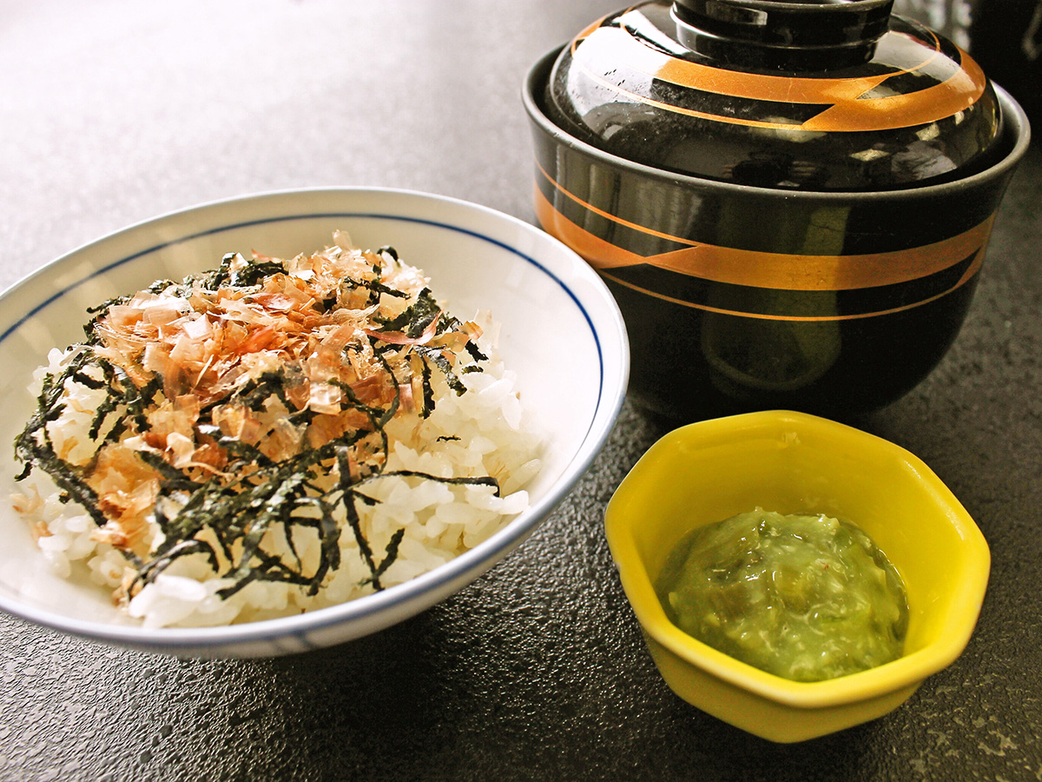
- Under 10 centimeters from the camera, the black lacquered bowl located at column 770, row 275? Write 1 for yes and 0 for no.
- 0
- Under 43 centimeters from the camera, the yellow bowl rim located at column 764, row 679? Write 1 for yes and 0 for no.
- 1
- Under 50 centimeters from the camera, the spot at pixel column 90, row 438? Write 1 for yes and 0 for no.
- 1
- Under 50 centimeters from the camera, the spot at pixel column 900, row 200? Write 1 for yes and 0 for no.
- 1
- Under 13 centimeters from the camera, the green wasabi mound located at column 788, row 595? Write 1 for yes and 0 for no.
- 0
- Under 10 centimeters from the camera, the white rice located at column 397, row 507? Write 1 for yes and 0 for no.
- 0
